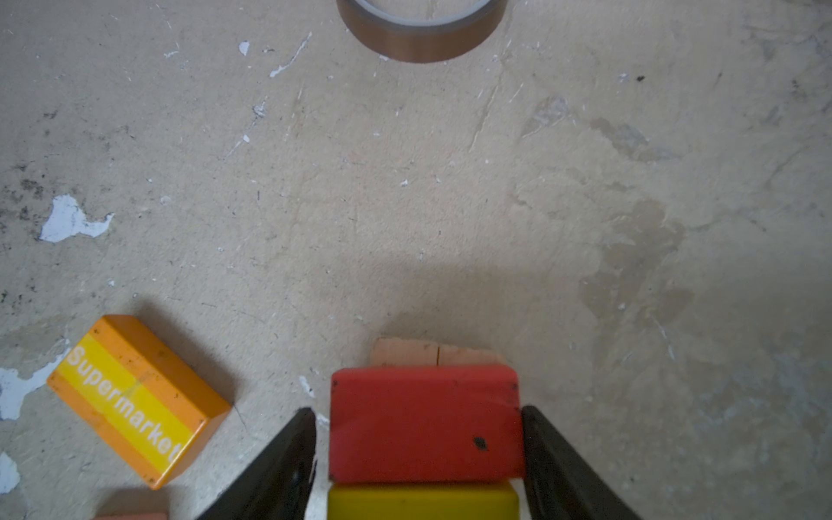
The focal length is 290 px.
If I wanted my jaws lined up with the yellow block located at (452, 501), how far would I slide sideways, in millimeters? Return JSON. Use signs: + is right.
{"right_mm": 12}
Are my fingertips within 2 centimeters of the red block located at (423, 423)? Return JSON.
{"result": true}
